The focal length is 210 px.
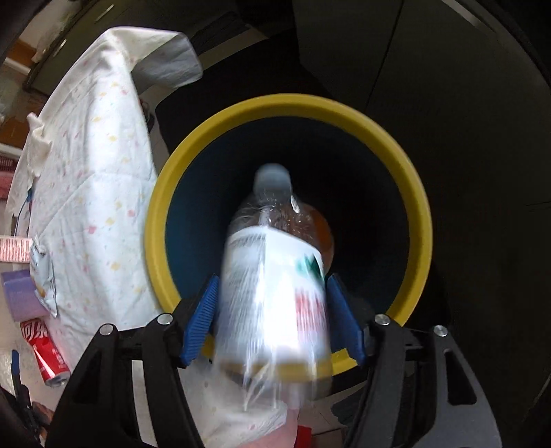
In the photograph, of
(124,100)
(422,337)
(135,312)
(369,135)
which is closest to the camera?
(422,337)

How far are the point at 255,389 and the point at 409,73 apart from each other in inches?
19.55

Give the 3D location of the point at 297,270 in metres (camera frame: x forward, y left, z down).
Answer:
(0.095, -0.012, 0.020)

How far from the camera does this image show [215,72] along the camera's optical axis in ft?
2.820

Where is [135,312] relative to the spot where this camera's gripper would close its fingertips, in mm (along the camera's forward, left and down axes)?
(20, 124, 41)

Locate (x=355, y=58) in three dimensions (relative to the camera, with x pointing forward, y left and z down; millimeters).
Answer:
(382, -214, -429)

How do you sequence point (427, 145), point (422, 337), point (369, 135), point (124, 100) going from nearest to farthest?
point (422, 337), point (369, 135), point (124, 100), point (427, 145)

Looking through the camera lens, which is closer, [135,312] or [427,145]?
[135,312]

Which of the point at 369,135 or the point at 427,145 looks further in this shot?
the point at 427,145

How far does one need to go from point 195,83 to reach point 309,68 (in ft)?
1.980

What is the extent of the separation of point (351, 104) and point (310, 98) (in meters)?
0.587

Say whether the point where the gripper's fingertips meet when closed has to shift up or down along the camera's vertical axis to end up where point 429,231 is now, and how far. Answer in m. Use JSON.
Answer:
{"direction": "up", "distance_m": 0.033}

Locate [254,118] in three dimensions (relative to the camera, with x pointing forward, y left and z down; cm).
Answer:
(14.9, 1.4, -8.4)

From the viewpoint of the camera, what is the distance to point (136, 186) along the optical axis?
0.188 meters

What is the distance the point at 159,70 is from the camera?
0.268 metres

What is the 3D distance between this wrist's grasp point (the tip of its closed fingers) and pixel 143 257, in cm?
12.6

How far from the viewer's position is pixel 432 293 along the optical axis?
627 millimetres

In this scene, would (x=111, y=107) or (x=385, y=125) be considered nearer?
(x=111, y=107)

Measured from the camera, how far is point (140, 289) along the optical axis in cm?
15.9

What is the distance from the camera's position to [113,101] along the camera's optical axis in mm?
162

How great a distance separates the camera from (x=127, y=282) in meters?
0.154

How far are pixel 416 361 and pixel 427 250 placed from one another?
86 mm

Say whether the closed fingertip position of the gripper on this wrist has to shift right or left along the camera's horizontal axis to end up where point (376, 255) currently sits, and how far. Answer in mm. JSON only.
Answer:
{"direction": "right", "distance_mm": 79}

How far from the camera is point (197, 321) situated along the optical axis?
0.080 m

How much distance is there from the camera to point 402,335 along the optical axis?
6.1 cm

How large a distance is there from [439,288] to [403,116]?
2.025 ft
